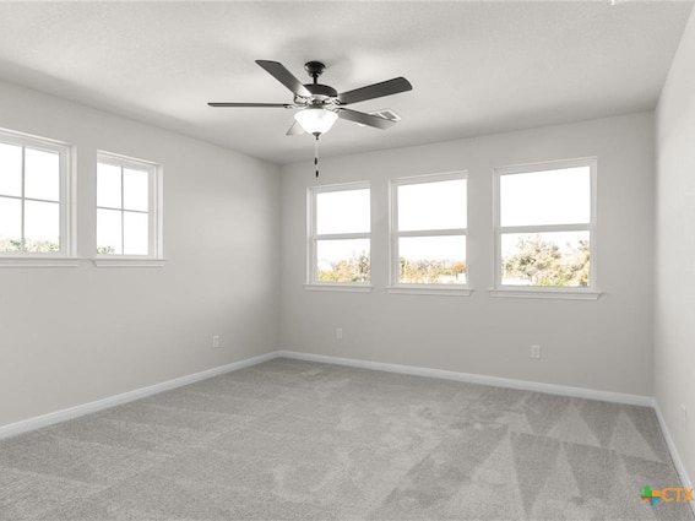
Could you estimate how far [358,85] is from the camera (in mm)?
3296

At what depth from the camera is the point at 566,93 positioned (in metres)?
3.46

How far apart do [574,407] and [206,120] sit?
4131mm

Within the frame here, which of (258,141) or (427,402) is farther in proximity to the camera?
(258,141)

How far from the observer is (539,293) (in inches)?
171

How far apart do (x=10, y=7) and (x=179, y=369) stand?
3.31m

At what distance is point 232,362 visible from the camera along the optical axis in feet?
17.2

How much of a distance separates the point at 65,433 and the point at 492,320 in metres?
3.81

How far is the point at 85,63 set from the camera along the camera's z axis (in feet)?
9.72

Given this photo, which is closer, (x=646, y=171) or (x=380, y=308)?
(x=646, y=171)

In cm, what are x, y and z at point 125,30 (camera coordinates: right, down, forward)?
(-126, -131, 256)

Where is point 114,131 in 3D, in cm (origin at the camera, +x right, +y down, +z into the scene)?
(-206, -114, 399)

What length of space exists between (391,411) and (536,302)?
1816mm

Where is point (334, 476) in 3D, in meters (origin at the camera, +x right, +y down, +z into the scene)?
(-0.08, 1.25, 2.60)

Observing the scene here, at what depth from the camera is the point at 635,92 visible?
3420 mm

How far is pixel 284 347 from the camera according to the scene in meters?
5.97

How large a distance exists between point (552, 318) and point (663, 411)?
3.93 feet

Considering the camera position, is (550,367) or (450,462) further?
(550,367)

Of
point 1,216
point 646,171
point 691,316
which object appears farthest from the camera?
point 646,171

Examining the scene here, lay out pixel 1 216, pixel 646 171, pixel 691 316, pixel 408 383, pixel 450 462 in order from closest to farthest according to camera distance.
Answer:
pixel 691 316
pixel 450 462
pixel 1 216
pixel 646 171
pixel 408 383

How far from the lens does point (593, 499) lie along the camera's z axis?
2.33 metres

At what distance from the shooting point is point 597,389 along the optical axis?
13.3ft

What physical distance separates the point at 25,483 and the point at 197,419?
1198 mm
